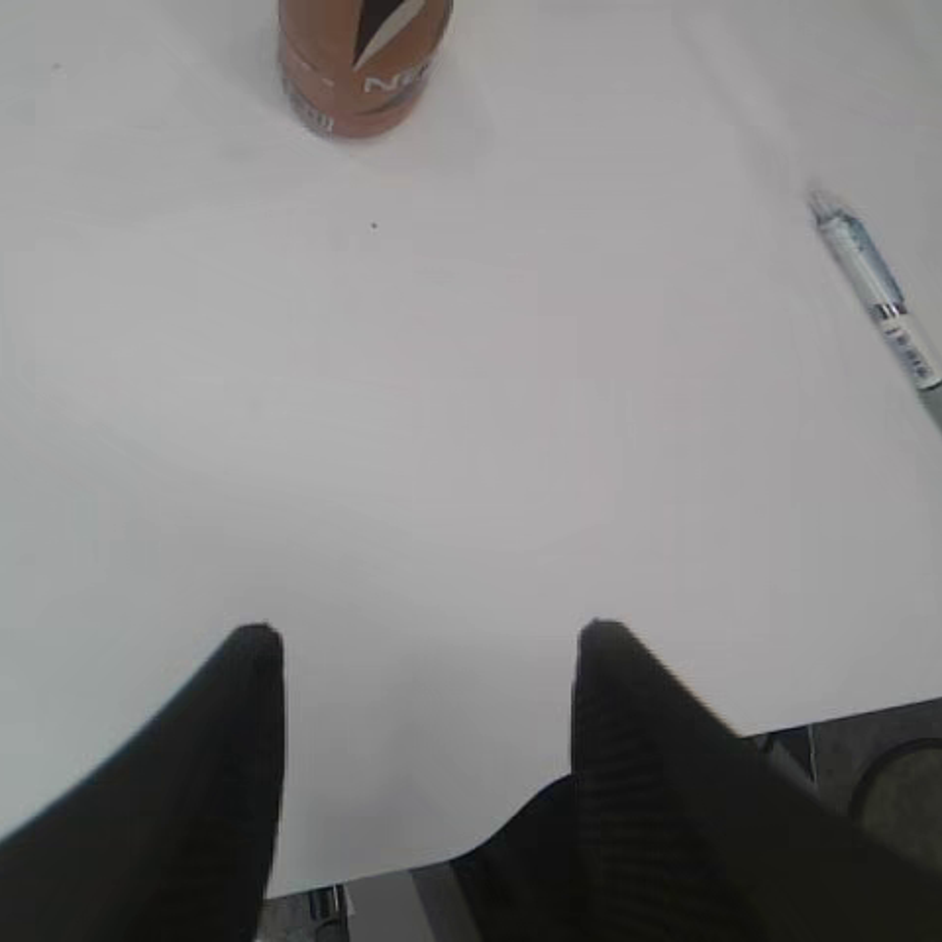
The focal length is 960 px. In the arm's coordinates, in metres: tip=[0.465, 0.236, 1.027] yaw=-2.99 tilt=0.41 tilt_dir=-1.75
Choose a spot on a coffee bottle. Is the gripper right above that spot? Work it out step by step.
Coffee bottle: pixel (358, 57)
Where the gripper would land: (328, 533)
Offset right in the picture ~ 0.004 m
Offset up in the picture ~ 0.155 m
Picture right, in the arm's axes = (cos(yaw), sin(yaw)) = (cos(-2.99), sin(-2.99)) = (-0.989, -0.151)
Picture up, in the arm's axes = (-sin(yaw), cos(yaw)) = (0.151, -0.989)
Move = offset right * picture right + offset up * picture up = 0.004 * (-0.989, -0.151) + 0.155 * (0.151, -0.989) = (0.019, -0.154) m
Target = tip + move = (0.465, 0.236) + (0.019, -0.154) = (0.484, 0.082) m
Distance to move = sqrt(0.019**2 + (-0.154)**2) = 0.155 m
Lined up (within 0.02 m)? 0.155 >= 0.02, so no
